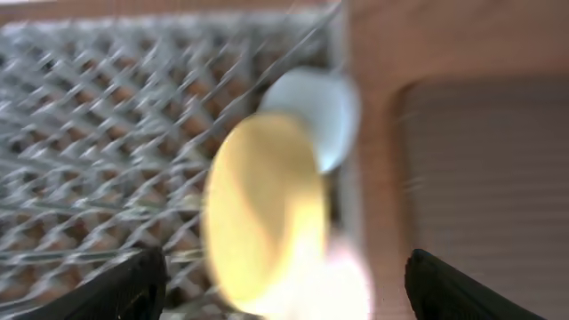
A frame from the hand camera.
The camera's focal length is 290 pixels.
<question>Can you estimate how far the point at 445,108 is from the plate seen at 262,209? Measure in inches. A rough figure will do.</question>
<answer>12 inches</answer>
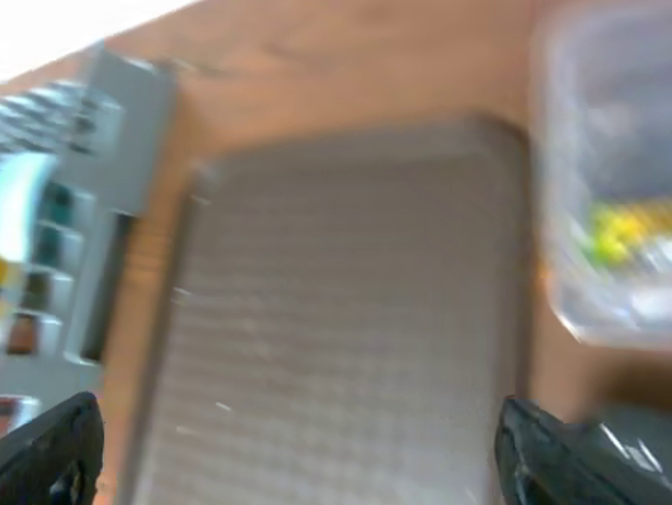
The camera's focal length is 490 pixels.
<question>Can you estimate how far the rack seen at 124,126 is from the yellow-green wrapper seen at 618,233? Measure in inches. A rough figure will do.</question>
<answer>17 inches</answer>
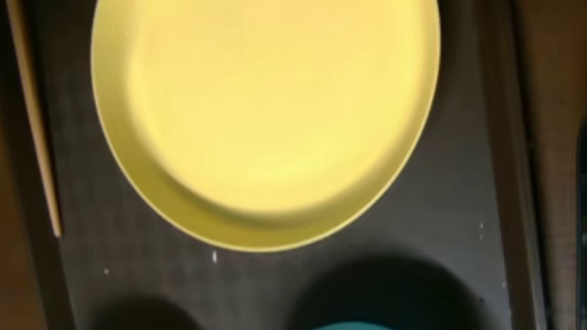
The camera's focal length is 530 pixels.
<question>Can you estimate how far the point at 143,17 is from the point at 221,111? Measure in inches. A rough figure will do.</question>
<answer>3 inches</answer>
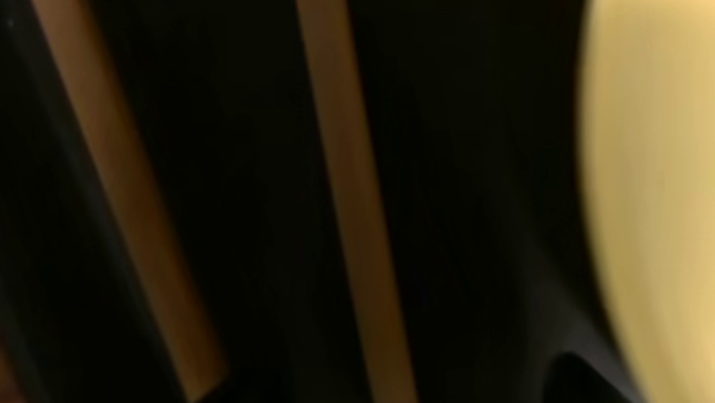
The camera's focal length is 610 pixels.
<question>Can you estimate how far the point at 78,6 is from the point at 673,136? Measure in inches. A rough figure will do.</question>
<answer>4 inches</answer>
